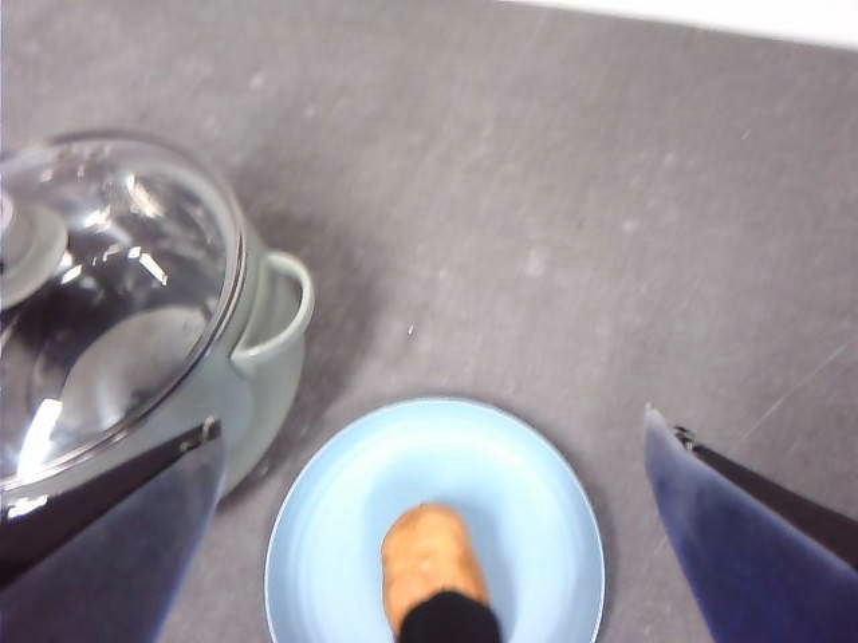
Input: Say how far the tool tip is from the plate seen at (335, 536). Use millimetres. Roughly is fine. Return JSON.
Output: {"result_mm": 285}
